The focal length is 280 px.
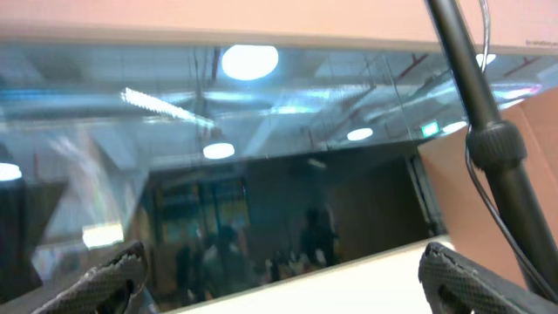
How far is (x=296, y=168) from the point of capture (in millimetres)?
1070

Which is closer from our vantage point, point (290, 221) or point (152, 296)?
point (152, 296)

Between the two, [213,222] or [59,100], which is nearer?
[213,222]

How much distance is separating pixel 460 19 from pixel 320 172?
2.965ft

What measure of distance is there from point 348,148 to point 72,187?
966mm

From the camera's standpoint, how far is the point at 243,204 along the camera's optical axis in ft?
3.18

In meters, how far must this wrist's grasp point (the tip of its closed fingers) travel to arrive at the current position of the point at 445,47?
0.21

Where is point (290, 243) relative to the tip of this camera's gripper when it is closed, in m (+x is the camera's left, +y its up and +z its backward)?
(-0.034, -0.264, -0.882)

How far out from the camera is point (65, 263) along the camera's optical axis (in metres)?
0.77

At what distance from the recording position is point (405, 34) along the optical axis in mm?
1384

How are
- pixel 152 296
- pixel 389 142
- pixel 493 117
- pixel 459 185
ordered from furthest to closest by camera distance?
1. pixel 389 142
2. pixel 459 185
3. pixel 152 296
4. pixel 493 117

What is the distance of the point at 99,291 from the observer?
0.07 meters

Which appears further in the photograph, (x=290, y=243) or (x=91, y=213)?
(x=290, y=243)

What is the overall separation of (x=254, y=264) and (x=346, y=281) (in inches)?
12.40

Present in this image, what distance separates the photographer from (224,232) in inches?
36.32

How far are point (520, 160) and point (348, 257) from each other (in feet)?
3.02

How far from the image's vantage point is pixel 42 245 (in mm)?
768

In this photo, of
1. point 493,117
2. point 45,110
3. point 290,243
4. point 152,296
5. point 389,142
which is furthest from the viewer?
point 45,110

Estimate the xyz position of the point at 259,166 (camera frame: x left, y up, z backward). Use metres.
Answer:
(0.079, -0.031, -1.029)

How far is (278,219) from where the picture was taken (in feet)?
3.25

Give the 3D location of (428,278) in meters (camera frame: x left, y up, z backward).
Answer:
(-0.047, -0.039, -0.090)

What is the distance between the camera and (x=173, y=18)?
1016mm

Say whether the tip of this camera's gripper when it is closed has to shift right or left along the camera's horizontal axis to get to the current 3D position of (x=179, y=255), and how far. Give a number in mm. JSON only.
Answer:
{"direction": "left", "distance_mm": 311}

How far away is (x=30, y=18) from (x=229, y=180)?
0.79 m

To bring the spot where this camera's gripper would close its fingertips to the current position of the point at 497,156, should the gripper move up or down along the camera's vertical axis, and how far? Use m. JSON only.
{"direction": "up", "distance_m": 0.034}

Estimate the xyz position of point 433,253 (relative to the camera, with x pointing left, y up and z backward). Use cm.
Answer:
(-4.7, -3.0, -8.7)

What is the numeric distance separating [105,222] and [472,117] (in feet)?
3.07
